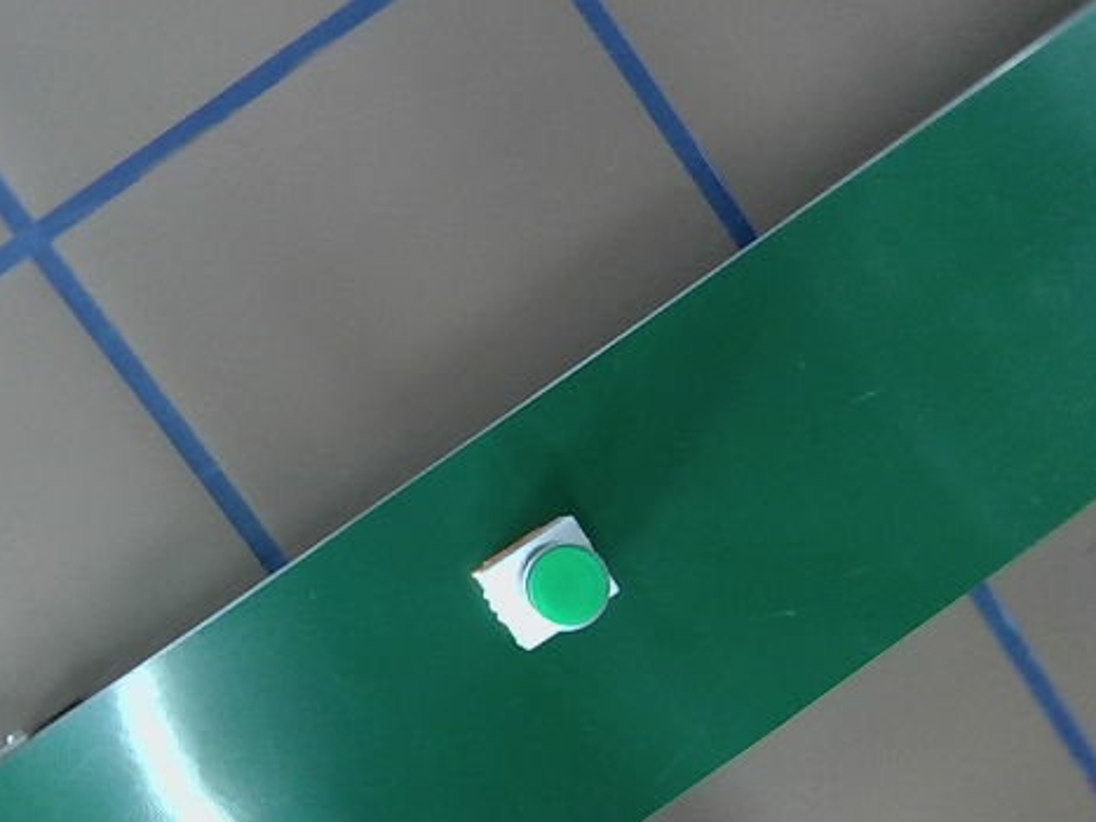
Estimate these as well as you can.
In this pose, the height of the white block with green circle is 3.2 centimetres.
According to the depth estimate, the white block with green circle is 35.5 centimetres from the camera.
